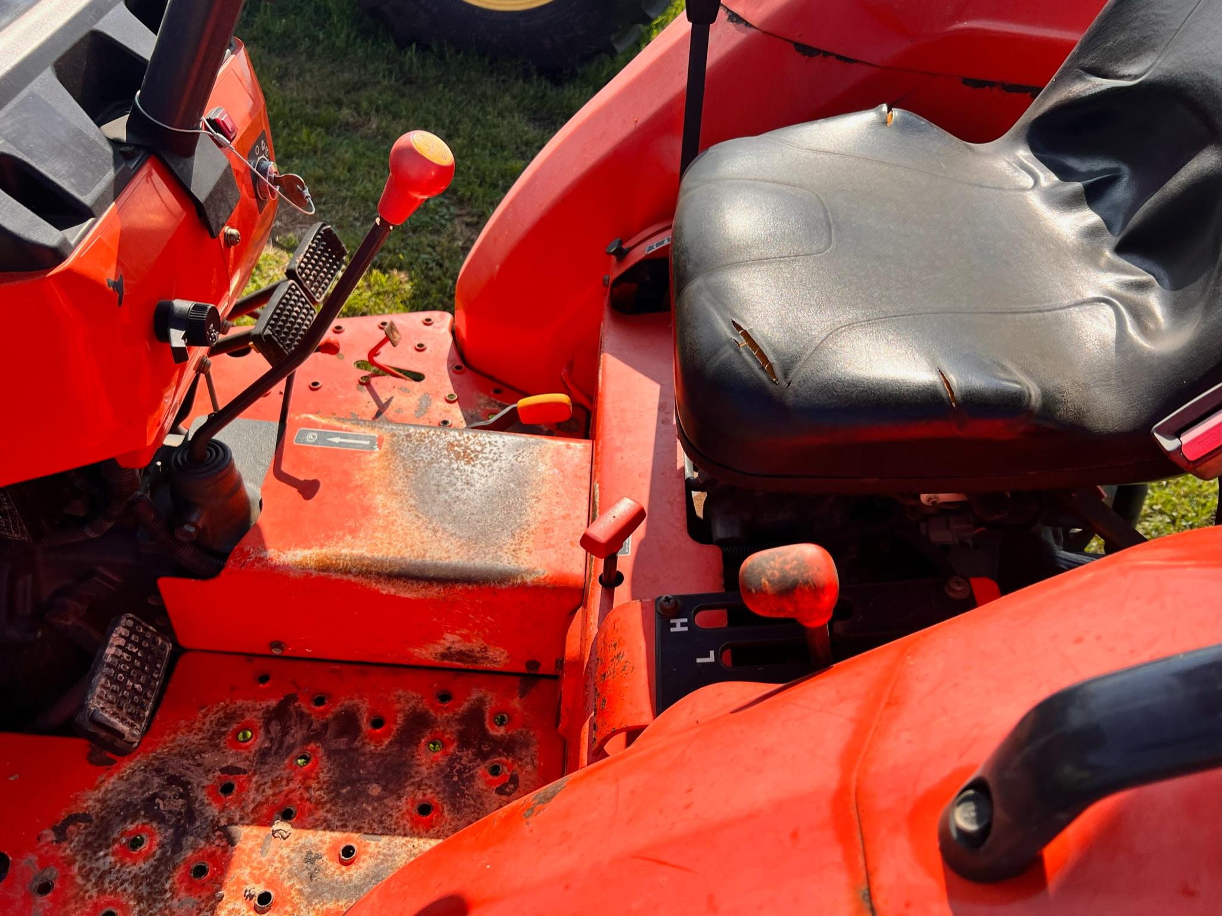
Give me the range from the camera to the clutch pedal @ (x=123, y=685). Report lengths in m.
1.125 meters.
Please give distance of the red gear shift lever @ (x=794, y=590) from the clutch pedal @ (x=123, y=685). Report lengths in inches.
22.7 inches.
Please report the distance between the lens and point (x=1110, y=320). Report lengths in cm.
99.6 centimeters.
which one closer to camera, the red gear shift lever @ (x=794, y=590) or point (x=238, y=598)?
The red gear shift lever @ (x=794, y=590).
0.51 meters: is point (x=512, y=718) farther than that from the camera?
Yep.
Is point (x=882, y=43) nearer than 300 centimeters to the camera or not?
Yep.
